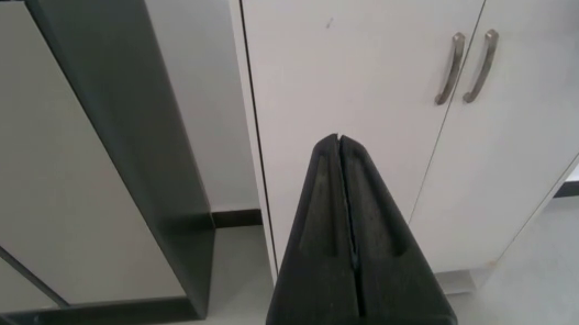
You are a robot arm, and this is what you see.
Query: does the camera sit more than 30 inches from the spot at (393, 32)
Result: no
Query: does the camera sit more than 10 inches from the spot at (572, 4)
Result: yes
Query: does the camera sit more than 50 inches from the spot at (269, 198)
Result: no
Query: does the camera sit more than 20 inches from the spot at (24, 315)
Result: yes
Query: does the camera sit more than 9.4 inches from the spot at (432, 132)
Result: yes
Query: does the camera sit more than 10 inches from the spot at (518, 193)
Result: yes
